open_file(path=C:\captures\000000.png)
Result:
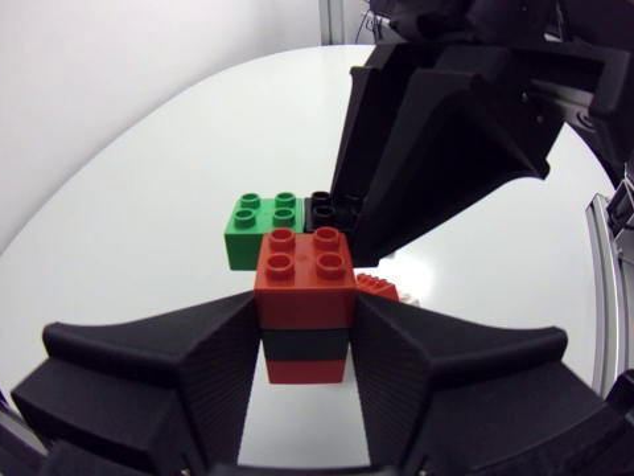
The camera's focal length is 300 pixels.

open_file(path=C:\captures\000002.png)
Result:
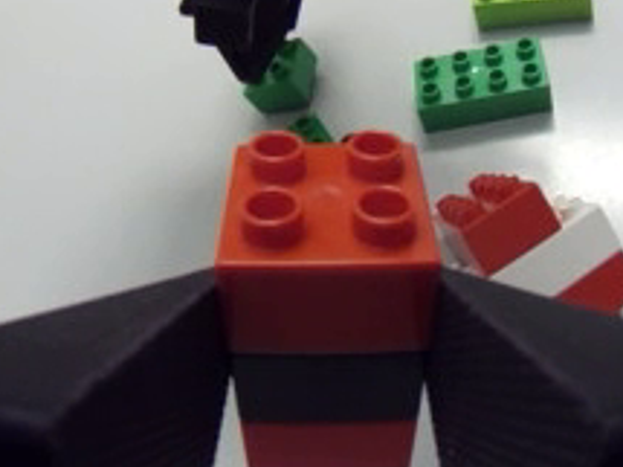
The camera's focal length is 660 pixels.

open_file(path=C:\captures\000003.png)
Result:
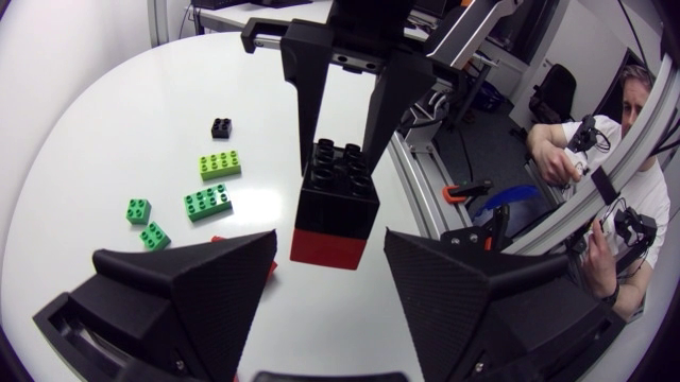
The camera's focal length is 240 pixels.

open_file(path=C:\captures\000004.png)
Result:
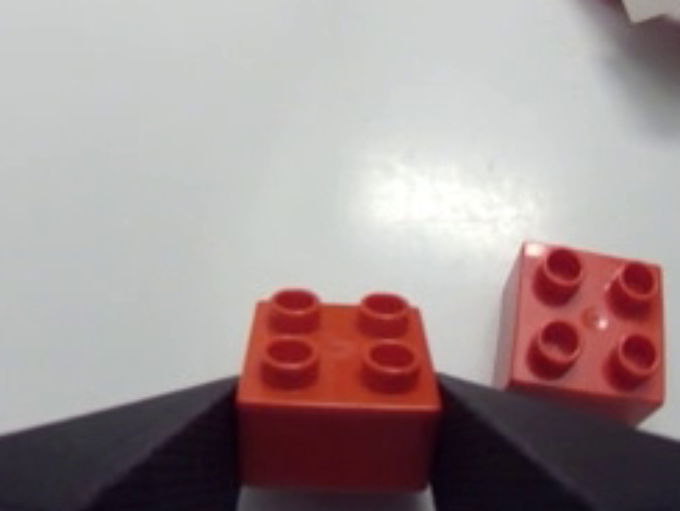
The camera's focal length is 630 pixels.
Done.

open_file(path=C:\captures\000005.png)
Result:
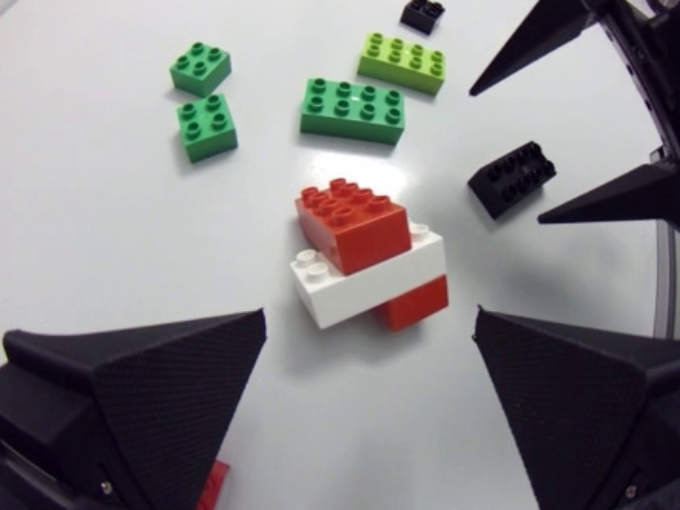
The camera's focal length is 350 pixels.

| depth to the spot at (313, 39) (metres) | 0.240 |
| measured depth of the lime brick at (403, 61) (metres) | 0.220 |
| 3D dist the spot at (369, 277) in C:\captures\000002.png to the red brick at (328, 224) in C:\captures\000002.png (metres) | 0.011 |
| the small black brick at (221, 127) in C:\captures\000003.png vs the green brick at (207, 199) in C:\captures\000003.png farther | small black brick |
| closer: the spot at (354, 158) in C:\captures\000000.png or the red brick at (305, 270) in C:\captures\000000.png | red brick at (305, 270) in C:\captures\000000.png |
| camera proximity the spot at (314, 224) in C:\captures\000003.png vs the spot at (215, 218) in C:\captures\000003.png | spot at (314, 224) in C:\captures\000003.png |
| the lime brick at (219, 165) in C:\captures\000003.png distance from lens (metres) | 0.332 |
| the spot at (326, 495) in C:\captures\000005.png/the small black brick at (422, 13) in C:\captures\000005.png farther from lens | small black brick at (422, 13) in C:\captures\000005.png |
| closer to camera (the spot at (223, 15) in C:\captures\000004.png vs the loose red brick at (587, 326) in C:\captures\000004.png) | loose red brick at (587, 326) in C:\captures\000004.png |
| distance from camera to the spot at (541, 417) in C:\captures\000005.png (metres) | 0.067 |
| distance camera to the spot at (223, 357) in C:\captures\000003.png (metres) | 0.060 |
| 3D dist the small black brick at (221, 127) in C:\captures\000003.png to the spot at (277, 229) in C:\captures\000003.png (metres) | 0.205 |
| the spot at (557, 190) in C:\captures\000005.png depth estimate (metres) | 0.231 |
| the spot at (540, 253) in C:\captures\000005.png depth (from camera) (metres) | 0.211 |
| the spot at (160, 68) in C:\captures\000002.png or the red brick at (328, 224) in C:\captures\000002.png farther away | spot at (160, 68) in C:\captures\000002.png |
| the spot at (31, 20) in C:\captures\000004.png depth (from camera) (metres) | 0.200 |
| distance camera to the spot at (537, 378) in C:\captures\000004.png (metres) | 0.108 |
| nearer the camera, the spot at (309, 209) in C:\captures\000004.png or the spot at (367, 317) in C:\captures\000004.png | spot at (367, 317) in C:\captures\000004.png |
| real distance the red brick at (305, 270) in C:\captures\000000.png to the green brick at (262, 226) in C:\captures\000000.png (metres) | 0.032 |
